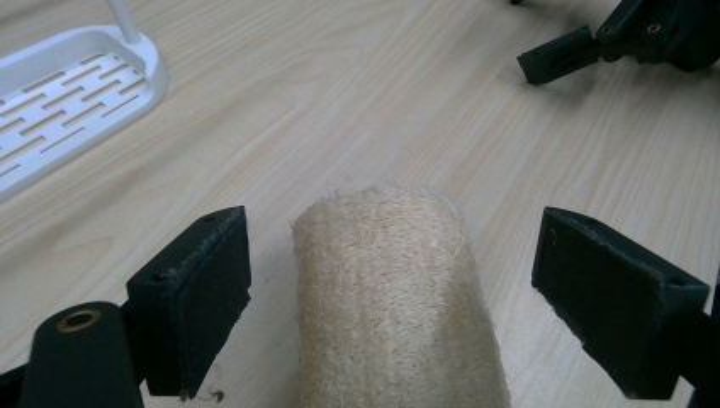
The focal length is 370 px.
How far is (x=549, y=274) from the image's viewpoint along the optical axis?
0.089 metres

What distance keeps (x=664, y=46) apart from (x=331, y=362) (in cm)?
23.2

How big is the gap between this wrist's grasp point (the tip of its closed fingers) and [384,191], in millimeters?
12

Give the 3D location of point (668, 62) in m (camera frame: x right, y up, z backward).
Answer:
(0.229, 0.106, -0.272)

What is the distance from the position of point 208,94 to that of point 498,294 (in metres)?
0.188

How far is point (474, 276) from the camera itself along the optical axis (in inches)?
4.59

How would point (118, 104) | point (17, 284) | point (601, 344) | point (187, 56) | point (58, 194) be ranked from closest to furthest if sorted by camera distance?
point (601, 344)
point (17, 284)
point (58, 194)
point (118, 104)
point (187, 56)

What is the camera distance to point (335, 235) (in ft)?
0.370

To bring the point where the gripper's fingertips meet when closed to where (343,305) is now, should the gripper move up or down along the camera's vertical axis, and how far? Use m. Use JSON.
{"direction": "down", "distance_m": 0.021}

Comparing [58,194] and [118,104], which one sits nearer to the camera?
[58,194]

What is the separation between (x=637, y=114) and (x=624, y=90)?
0.88 inches

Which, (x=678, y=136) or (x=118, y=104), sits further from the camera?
(x=678, y=136)

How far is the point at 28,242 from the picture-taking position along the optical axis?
15.7cm

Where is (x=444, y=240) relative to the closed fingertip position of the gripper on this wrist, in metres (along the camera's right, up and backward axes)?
(0.016, -0.004, -0.001)

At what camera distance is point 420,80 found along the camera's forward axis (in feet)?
0.772

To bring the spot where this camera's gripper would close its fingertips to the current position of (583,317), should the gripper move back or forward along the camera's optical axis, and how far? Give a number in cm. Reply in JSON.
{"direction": "back", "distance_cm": 3.5}

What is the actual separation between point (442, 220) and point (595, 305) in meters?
0.050

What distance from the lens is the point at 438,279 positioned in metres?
0.107

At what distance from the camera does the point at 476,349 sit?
98 mm

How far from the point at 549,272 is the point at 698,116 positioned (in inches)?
9.81

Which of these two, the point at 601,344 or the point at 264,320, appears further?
the point at 264,320

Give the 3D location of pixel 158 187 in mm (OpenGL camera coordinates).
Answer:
(-97, 8, -177)

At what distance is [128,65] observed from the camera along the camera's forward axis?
213 mm

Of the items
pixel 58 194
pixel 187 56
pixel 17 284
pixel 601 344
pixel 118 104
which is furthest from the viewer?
pixel 187 56

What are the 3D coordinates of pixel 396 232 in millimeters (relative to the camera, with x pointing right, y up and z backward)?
(11, -8, -111)

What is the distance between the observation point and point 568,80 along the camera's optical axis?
0.819 ft

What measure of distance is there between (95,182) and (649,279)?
0.210m
